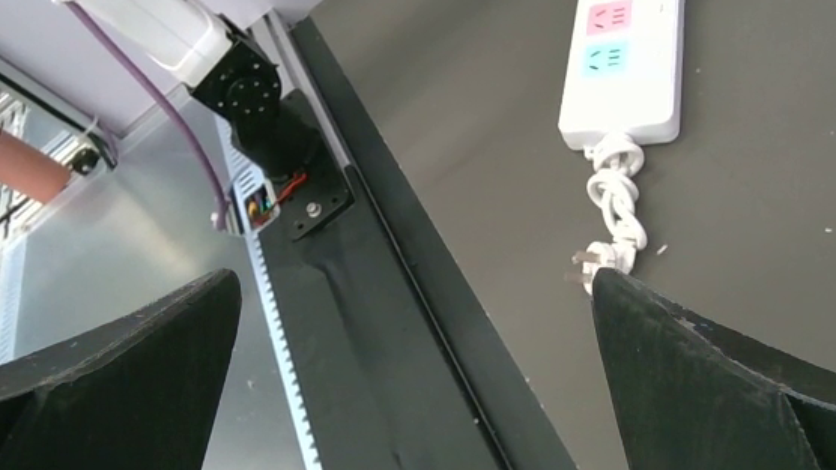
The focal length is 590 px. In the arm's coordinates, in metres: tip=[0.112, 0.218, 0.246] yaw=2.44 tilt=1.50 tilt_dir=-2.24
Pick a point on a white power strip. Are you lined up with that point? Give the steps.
White power strip: at (621, 89)
Where the gripper would land if it went straight down: (624, 457)
Error right in the image ≈ 0.051 m
Error up in the image ≈ 0.230 m
Image right, in the arm's axes = (cos(yaw), sin(yaw)) = (cos(2.44), sin(2.44)) = (-0.764, 0.645)
Image up, in the arm's axes = (-sin(yaw), cos(yaw)) = (-0.645, -0.764)
Move = error right × image right + error up × image up = 0.051 × (-0.764, 0.645) + 0.230 × (-0.645, -0.764) = (-0.187, -0.143) m
Target = tip + move = (0.112, 0.218) + (-0.187, -0.143) = (-0.075, 0.075) m
Distance to move = √((-0.187)² + (-0.143)²) = 0.235 m
Lined up (within 0.02 m)? 0.235 ≥ 0.02, so no
